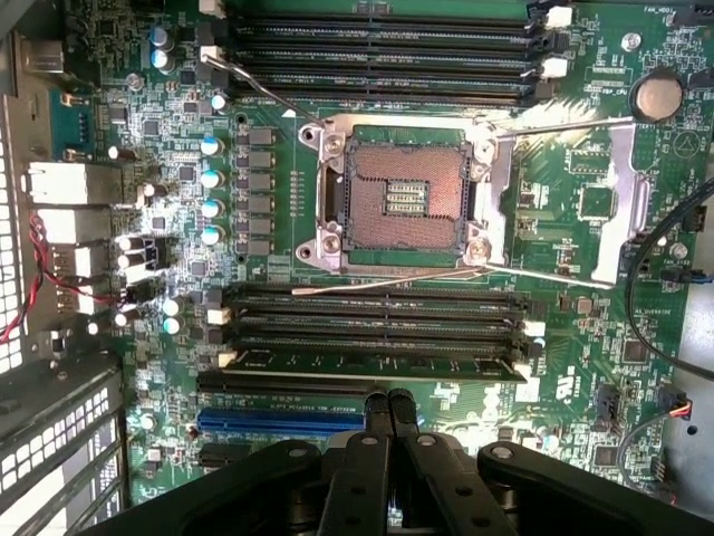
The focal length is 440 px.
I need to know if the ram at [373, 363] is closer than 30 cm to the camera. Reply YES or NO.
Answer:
YES.
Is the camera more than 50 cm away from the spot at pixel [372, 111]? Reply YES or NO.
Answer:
NO.
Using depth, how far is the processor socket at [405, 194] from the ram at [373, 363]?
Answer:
Around 8.1 cm.
